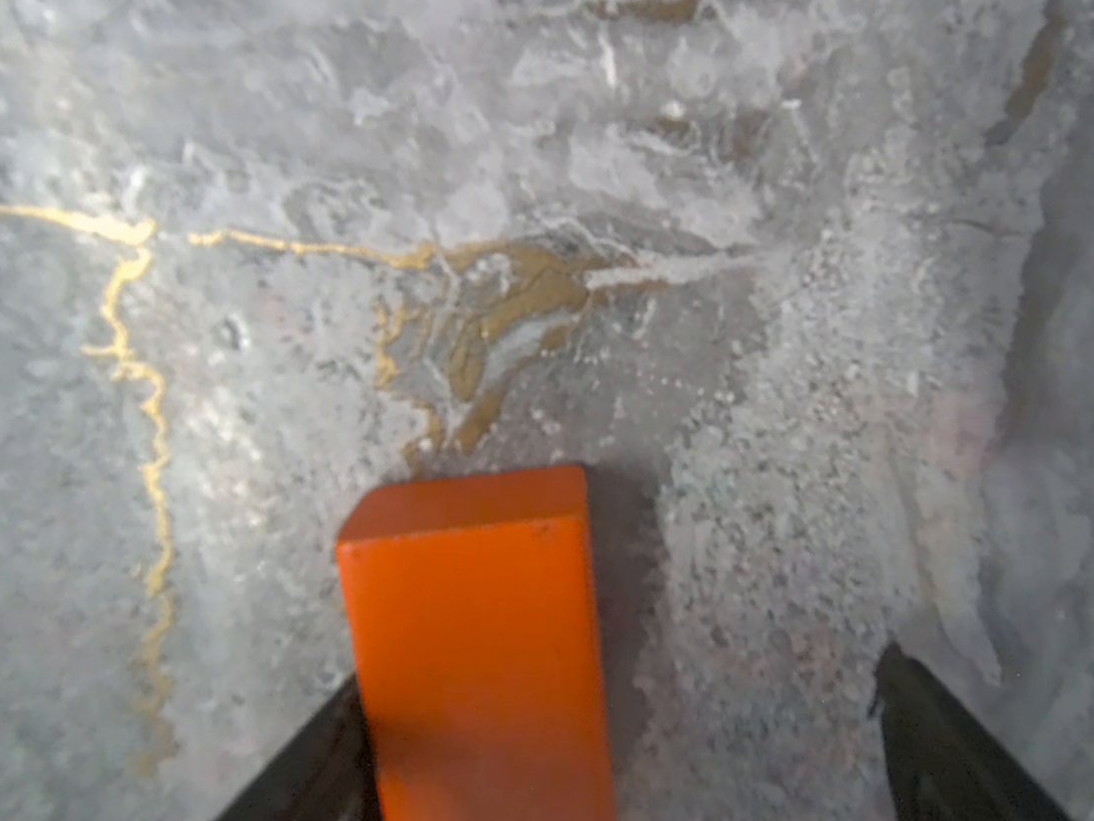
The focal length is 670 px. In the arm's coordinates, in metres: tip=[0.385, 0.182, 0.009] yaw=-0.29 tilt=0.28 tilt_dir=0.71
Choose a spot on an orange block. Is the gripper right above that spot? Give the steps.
Orange block: pixel (478, 669)
Spot straight below the gripper: (646, 694)
Gap right in the picture ≈ -0.021 m
Gap up in the picture ≈ 0.019 m
Picture right, in the arm's axes = (cos(yaw), sin(yaw)) = (cos(-0.29), sin(-0.29)) = (0.958, -0.286)
Picture up, in the arm's axes = (-sin(yaw), cos(yaw)) = (0.286, 0.958)
Move = gap right * picture right + gap up * picture up = -0.021 * (0.958, -0.286) + 0.019 * (0.286, 0.958) = (-0.015, 0.024) m
Target = tip + move = (0.385, 0.182) + (-0.015, 0.024) = (0.370, 0.206) m
Distance to move = sqrt((-0.015)^2 + 0.024^2) = 0.028 m
Lined up (within 0.02 m)? 0.028 >= 0.02, so no
